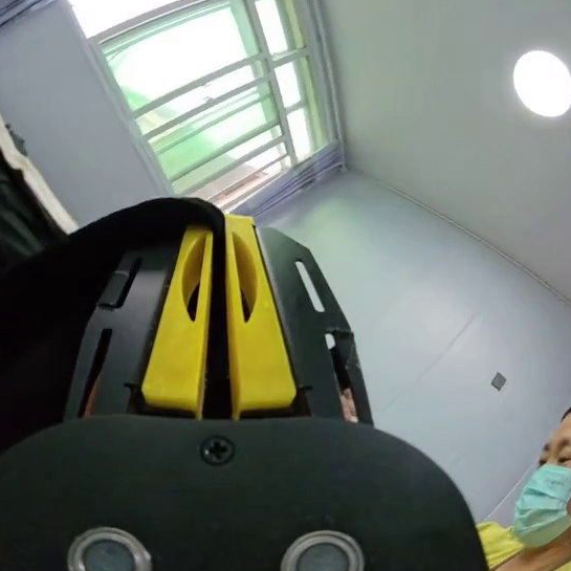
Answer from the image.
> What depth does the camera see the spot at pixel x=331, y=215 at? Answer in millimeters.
4346 mm
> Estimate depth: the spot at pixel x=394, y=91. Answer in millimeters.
3095 mm
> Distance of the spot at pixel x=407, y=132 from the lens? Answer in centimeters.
343.7 cm
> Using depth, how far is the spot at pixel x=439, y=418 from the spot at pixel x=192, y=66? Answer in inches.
177.5 in
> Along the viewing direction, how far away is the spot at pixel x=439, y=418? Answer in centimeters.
259.0 cm
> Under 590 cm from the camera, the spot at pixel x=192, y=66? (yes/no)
yes
